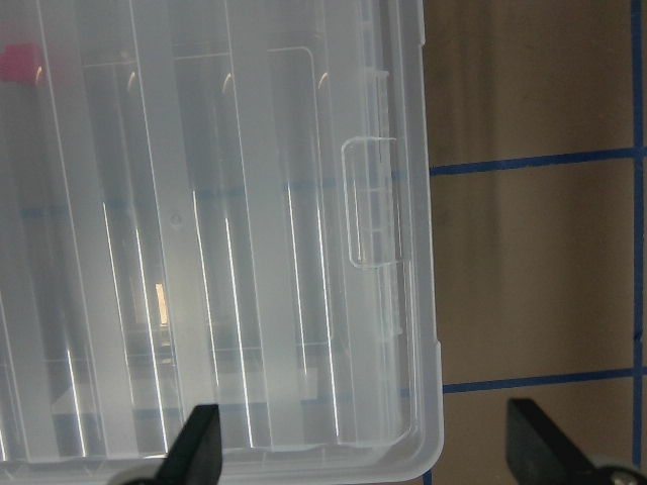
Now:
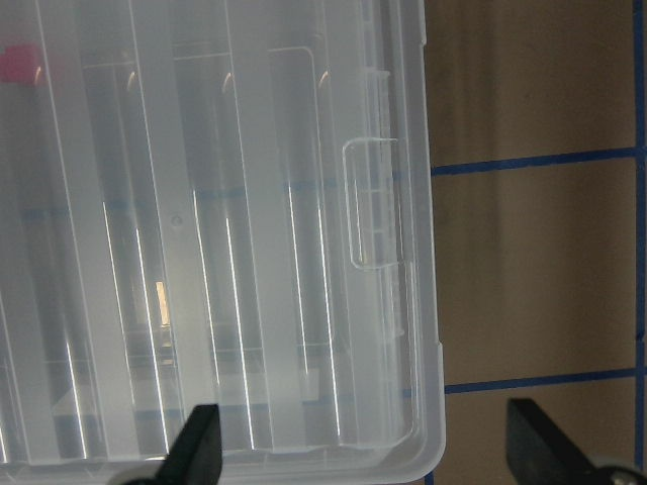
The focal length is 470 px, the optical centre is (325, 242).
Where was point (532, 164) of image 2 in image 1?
[530, 164]
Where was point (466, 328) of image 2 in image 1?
[465, 328]
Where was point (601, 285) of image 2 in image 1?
[599, 285]
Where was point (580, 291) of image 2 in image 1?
[579, 291]
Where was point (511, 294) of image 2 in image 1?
[509, 294]
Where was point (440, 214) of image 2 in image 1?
[439, 214]
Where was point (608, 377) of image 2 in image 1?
[606, 377]
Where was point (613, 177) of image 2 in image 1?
[611, 177]
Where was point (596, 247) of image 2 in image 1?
[595, 247]
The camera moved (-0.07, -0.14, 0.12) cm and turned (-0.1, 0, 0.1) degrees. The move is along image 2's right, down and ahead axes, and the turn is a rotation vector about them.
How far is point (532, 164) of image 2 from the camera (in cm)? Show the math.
In image 1: (530, 164)
Lens distortion: small
With the camera's turn undone = (530, 164) rotated by (0.1, 0, -0.1) degrees = (530, 163)
Shift in x = 530 − 532 = -2 px, too small to triangulate
Depth ≈ 48.2 cm
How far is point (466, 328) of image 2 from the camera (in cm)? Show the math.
In image 1: (465, 328)
Lens distortion: small
With the camera's turn undone = (465, 328) rotated by (0.1, 0, -0.1) degrees = (465, 327)
Shift in x = 465 − 466 = -1 px, too small to triangulate
Depth ≈ 51.0 cm
